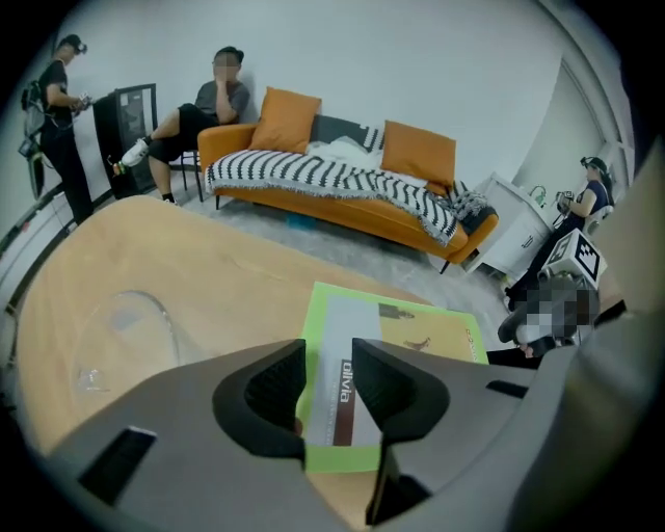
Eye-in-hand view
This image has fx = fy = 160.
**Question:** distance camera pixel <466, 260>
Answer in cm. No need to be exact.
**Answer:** 122 centimeters.

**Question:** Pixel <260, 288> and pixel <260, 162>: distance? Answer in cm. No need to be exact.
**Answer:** 82 centimeters.

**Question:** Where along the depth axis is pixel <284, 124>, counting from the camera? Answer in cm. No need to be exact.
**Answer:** 80 centimeters.

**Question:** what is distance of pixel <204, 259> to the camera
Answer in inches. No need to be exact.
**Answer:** 7 inches.

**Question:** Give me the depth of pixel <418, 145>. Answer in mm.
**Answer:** 850 millimeters.

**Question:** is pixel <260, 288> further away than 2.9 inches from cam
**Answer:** Yes.

